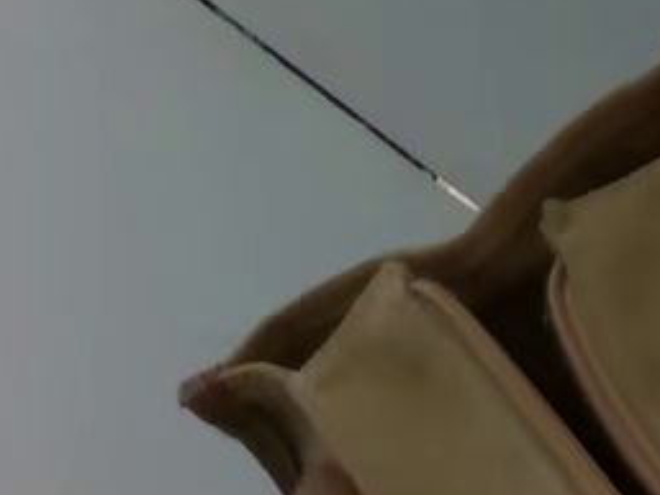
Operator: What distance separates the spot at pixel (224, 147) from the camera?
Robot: I'd estimate 0.943 m.
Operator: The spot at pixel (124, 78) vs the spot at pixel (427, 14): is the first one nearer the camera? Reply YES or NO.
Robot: NO.
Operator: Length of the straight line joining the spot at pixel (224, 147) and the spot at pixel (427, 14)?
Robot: 0.176 m or so.
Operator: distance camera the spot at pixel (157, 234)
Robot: The spot at pixel (157, 234) sits about 0.914 m away.
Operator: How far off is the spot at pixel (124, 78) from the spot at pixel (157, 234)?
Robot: About 0.108 m, straight-line.
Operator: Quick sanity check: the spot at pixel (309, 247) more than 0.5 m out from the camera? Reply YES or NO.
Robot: YES.
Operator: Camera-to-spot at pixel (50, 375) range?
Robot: That's 0.870 m.
